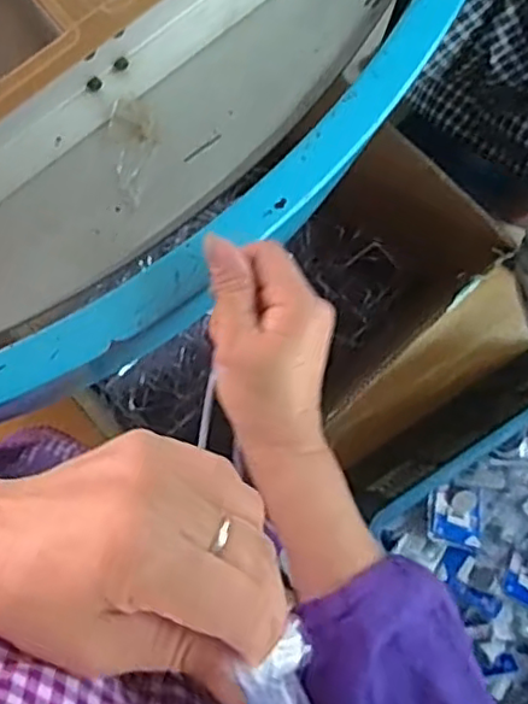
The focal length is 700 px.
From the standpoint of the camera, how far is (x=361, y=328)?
121.4 cm

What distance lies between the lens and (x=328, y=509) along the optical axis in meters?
0.383

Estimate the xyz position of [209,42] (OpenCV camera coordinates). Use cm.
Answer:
(-3.6, -20.8, 44.5)

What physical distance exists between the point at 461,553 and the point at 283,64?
912 mm

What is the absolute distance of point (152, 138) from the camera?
432 millimetres

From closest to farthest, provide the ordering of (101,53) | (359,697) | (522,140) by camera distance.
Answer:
(359,697), (101,53), (522,140)

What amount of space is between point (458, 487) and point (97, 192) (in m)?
0.872

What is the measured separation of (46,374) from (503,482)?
0.906 meters

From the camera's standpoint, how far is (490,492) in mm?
1183

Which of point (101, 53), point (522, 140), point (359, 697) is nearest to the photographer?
point (359, 697)

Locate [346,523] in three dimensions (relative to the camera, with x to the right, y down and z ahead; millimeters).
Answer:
(39, 85, 387)

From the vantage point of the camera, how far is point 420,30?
44.1 centimetres

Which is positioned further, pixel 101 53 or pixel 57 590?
pixel 101 53

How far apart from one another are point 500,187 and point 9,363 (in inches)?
41.04

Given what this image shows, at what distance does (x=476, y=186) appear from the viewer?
1260mm

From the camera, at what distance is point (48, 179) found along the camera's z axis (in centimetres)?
42.4

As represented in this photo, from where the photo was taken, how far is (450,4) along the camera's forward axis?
0.446 metres

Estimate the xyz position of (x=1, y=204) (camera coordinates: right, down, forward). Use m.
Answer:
(-0.168, -0.095, 0.420)

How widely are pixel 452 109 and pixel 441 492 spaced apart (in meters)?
0.570

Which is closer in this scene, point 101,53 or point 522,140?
point 101,53

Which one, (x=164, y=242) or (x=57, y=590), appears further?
(x=164, y=242)

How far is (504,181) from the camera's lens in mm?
1228

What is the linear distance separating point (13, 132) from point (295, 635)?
0.325m
